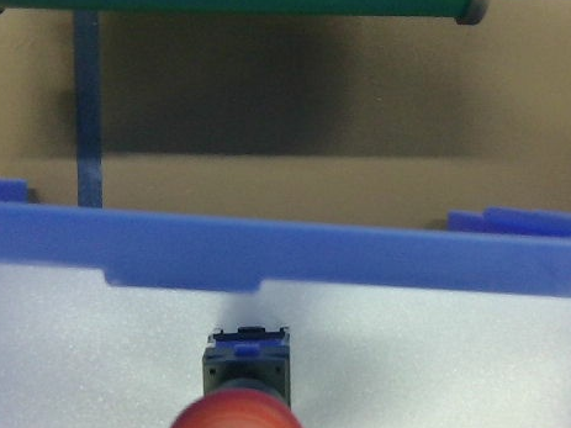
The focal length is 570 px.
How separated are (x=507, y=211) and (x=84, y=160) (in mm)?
178

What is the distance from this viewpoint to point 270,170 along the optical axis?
24.7 cm

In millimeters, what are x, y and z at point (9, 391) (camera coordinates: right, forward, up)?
(-116, 242, -75)

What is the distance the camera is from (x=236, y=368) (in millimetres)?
202

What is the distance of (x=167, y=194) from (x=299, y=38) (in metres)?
0.09

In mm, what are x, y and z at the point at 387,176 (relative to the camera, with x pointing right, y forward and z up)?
(44, 247, 16)

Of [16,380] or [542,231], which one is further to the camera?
[16,380]

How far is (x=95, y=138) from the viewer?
0.25 meters

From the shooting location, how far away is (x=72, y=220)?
0.367 ft

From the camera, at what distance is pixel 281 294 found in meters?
0.24

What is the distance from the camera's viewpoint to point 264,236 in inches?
4.39

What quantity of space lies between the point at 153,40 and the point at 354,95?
0.285ft

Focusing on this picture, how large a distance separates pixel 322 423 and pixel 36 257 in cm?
16.8

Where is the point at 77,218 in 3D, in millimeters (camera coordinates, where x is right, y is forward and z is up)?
(-40, 112, -1)

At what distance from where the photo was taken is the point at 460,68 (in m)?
0.24

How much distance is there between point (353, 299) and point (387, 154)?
6.4 centimetres

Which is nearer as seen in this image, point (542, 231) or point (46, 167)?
point (542, 231)

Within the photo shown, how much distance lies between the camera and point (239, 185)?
248mm

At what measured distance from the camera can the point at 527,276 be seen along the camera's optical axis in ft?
0.36
